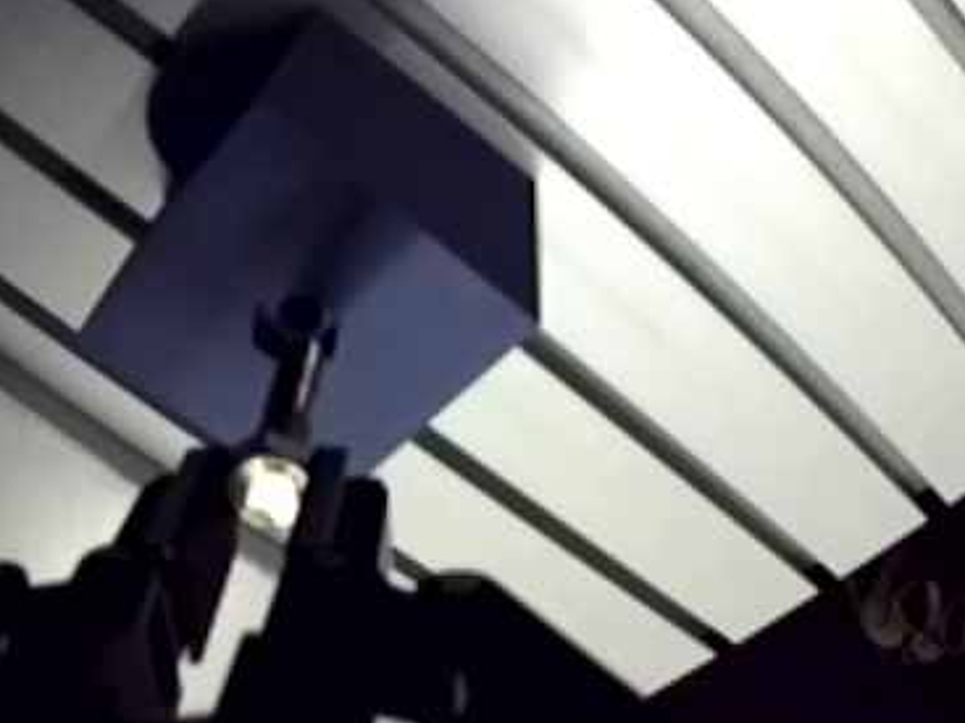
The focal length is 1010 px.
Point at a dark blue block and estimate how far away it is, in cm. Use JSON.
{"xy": [345, 201], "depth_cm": 19.7}
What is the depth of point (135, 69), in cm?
25.3
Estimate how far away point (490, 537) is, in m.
0.346
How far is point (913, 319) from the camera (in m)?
0.283
